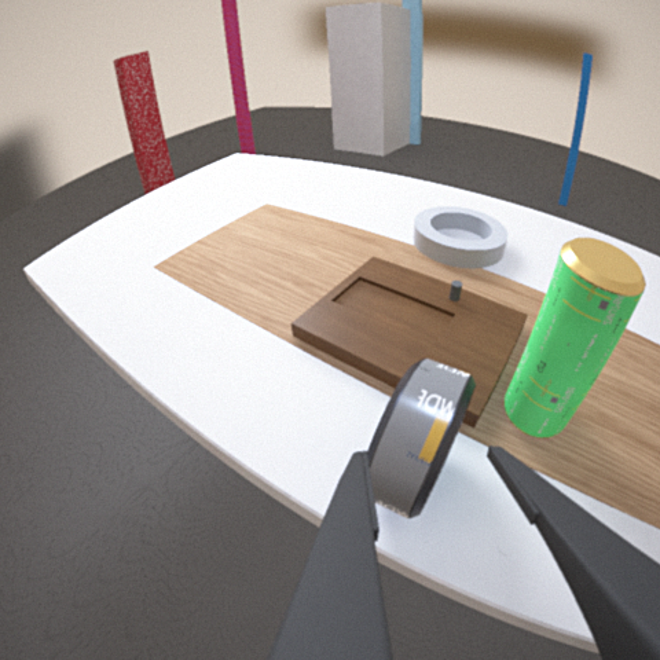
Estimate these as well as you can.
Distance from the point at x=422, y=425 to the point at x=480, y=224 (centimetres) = 35.8
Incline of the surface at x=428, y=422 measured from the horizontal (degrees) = 21
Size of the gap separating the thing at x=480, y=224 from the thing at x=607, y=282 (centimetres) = 16.4
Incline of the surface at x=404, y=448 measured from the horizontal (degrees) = 41
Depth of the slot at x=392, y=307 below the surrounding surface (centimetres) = 0.5
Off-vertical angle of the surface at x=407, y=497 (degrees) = 17
